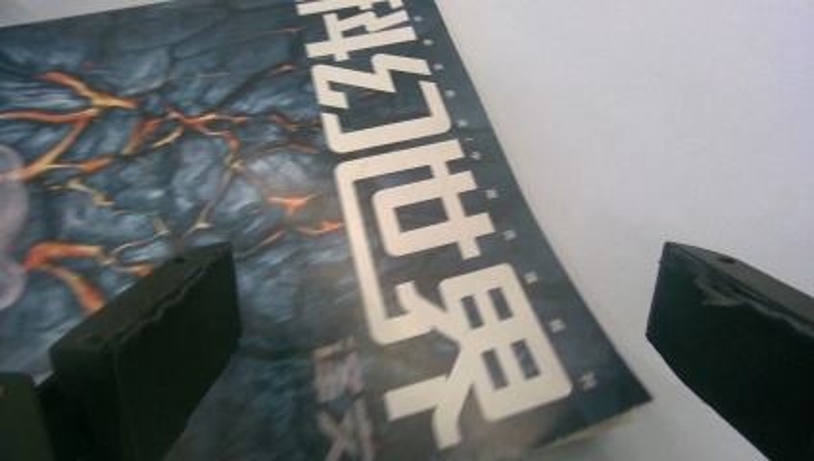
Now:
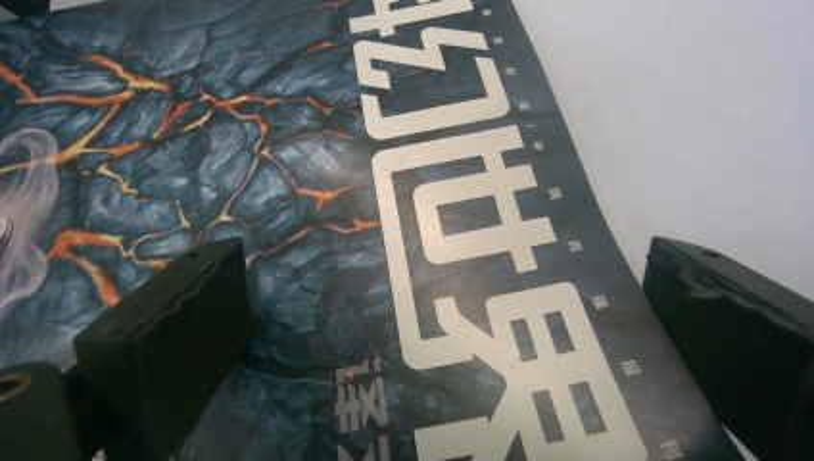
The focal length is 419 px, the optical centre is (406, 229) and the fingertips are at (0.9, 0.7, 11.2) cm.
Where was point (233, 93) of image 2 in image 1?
[201, 111]
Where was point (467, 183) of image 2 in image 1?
[419, 188]
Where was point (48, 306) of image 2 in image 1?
[29, 315]
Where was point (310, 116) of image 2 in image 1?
[276, 132]
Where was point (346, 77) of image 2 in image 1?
[307, 98]
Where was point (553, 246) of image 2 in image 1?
[493, 236]
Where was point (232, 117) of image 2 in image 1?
[202, 134]
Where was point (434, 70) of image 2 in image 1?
[385, 92]
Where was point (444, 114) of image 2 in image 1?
[396, 130]
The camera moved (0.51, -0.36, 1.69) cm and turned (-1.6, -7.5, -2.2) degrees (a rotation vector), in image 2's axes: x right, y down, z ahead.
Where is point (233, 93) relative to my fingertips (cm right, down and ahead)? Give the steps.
In image 1: (201, 111)
Lens distortion: small
Without the rotation = (201, 111) rotated by (1.6, 7.5, 2.2) degrees = (268, 98)
Disparity in x = 268 - 233 = 35 px
Pixels from centre = 268 - 406 = -138 px
Depth = (focal length * move right - pixels from centre * move ahead) / disparity = (419 * 0.51 - (-138) * 1.69) / 35 = (213.69 - (-233.22)) / 35 = 446.91 / 35 = 12.8 cm
Right of the camera = (x - centre x) * depth / focal length = (233 - 406) * 12.8 / 419 = -5.3 cm
Down from the camera = (y - centre y) * depth / focal length = (93 - 229) * 12.8 / 419 = -4.2 cm
Offset = (right, down, depth) - fingertips = (-5.3, -4.2, 12.8) - (0.9, 0.7, 11.2) = (-6.2, -4.9, 1.6) cm
Is that point where the fingertips would close? no
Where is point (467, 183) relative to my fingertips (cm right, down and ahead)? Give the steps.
In image 1: (419, 188)
Lens distortion: small
Without the rotation = (419, 188) rotated by (1.6, 7.5, 2.2) degrees = (476, 177)
Disparity in x = 476 - 467 = 9 px, too small to triangulate
Depth: about 10.6 cm
Right of the camera = (x - centre x) * depth / focal length = (467 - 406) * 10.6 / 419 = 1.5 cm
Down from the camera = (y - centre y) * depth / focal length = (183 - 229) * 10.6 / 419 = -1.2 cm
Offset = (right, down, depth) - fingertips = (1.5, -1.2, 10.6) - (0.9, 0.7, 11.2) = (0.6, -1.9, -0.6) cm
Is that point where the fingertips would close? no
